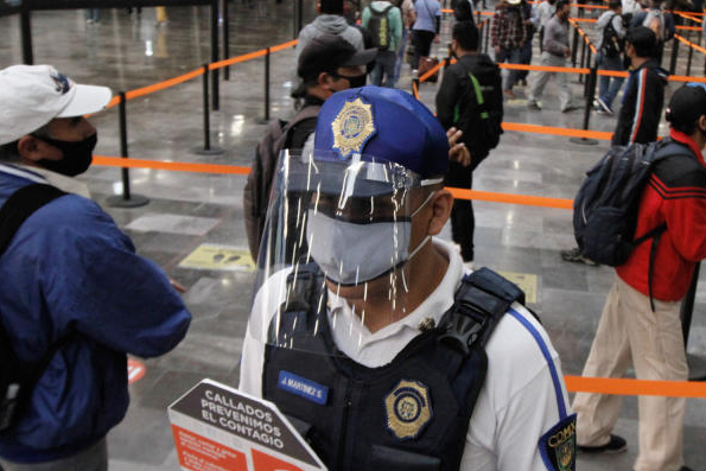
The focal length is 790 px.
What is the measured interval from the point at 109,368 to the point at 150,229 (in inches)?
182

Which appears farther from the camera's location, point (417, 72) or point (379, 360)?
point (417, 72)

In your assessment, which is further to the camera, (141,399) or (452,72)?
(452,72)

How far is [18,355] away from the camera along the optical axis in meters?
2.43

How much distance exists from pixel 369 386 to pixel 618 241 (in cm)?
230

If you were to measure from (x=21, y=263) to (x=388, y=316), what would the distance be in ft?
4.35

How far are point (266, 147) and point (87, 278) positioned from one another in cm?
150

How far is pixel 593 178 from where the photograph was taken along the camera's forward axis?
3575 mm

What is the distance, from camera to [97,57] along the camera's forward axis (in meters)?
16.4

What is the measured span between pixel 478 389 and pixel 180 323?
1477mm

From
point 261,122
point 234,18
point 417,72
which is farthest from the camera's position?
point 234,18

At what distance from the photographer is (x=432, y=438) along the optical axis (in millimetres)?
1441

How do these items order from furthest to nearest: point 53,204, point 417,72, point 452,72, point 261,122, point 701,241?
point 417,72, point 261,122, point 452,72, point 701,241, point 53,204

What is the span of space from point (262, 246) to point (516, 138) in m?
10.1

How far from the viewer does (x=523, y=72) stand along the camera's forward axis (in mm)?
15472

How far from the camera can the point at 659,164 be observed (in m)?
3.39

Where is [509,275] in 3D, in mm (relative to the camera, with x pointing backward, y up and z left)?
(-6255, -326, -1264)

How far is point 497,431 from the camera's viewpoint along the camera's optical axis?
1500mm

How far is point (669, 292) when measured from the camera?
3.48 m

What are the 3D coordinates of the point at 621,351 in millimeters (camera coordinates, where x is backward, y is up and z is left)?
(-3860, -587, -1351)

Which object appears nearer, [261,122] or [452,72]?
[452,72]

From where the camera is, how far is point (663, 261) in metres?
3.44

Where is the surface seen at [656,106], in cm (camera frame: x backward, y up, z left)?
(-627, 106, -250)
